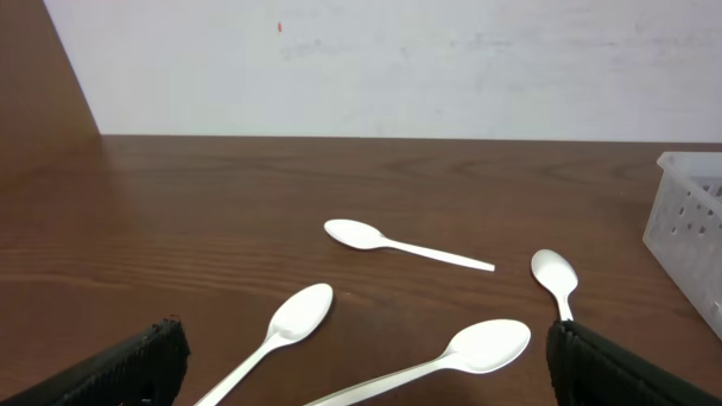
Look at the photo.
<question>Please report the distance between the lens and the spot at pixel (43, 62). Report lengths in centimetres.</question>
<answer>about 57.1 cm</answer>
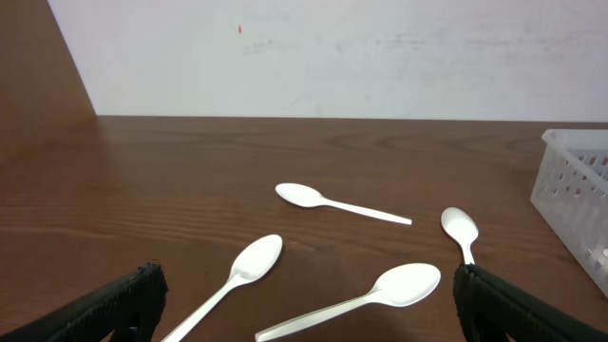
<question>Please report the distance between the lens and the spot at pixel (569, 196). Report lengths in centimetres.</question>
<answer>about 30.1 cm</answer>
